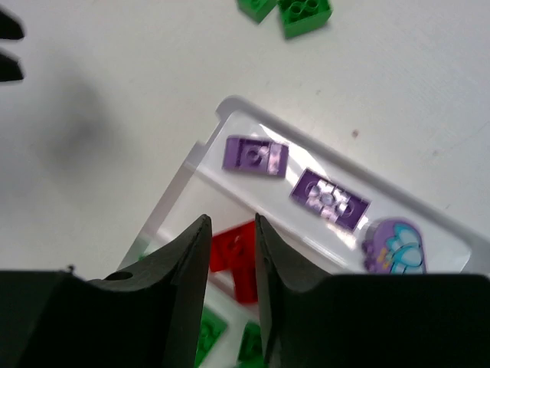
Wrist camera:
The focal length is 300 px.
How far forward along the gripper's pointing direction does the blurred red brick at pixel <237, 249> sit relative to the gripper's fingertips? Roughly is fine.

40 mm

